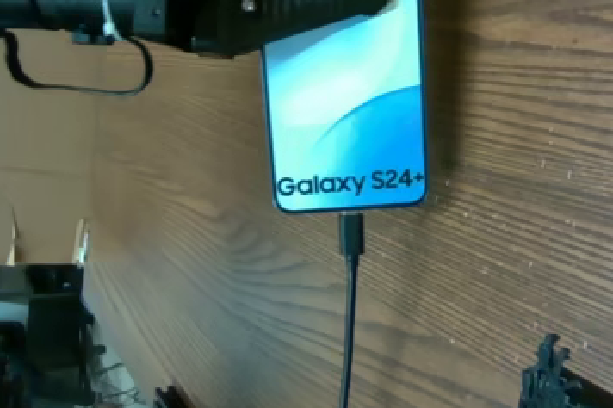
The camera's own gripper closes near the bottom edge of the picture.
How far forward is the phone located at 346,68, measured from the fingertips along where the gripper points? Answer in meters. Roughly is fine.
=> ~0.19 m.
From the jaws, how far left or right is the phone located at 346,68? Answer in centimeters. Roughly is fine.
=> Right 4 cm.
